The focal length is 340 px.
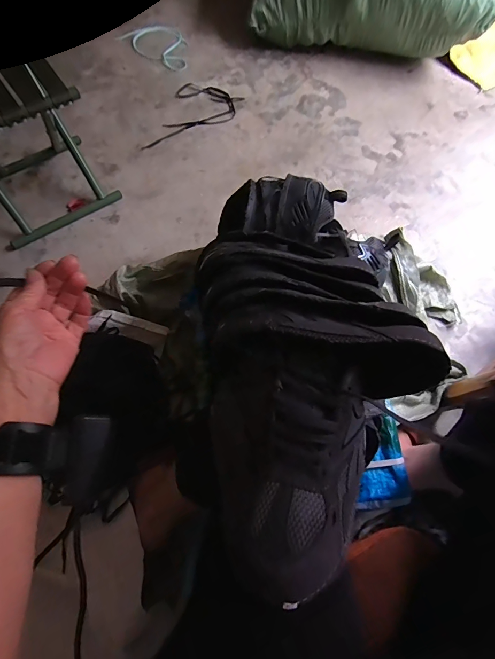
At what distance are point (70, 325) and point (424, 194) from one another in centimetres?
105.9

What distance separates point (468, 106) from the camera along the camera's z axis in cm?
118.4

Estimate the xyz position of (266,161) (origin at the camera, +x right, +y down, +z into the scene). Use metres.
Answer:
(0.058, -0.515, 1.030)

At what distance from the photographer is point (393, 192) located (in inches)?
40.24

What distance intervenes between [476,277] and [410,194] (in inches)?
12.40

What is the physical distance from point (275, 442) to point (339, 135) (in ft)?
3.63

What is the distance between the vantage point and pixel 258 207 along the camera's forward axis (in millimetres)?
531

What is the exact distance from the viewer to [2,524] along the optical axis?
0.713ft

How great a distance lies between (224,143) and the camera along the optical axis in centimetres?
104.9

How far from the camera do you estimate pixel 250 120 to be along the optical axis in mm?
1094

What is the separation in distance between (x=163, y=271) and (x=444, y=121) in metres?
1.10

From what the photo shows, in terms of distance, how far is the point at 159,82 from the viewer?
114.6 cm

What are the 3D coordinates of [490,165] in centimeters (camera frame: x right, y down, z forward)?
(77.0, -52.1, 107.0)

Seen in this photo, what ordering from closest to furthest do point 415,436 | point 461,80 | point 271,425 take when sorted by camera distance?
point 271,425, point 415,436, point 461,80

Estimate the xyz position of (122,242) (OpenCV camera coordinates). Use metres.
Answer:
(-0.326, -0.228, 0.880)

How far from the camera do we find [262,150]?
1.05m

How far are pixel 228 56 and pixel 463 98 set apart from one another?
84.9 centimetres

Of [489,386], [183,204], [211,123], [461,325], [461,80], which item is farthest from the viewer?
[461,80]

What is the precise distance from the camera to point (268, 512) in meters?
0.27

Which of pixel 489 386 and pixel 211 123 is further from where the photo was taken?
pixel 211 123

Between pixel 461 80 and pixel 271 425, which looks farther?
pixel 461 80

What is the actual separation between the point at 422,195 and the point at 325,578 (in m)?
1.07

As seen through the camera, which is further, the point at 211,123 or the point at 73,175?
the point at 211,123
